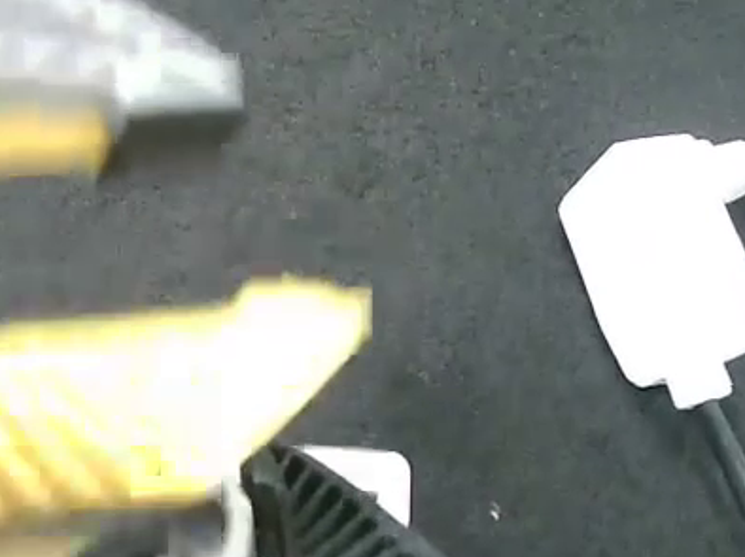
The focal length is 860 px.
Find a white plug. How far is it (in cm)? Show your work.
Location: (662, 259)
Edges: (635, 383), (697, 138)
Span in pixels = √((697 − 635)² + (383 − 138)²) = 253 px
Physical span ≈ 5.3 cm
Distance from the camera = focal length × physical span ÷ span in pixels = 860 × 5.3 ÷ 253 = 18.0 cm
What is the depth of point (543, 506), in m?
0.18
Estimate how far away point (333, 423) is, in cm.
18.9
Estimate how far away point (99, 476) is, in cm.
7.5
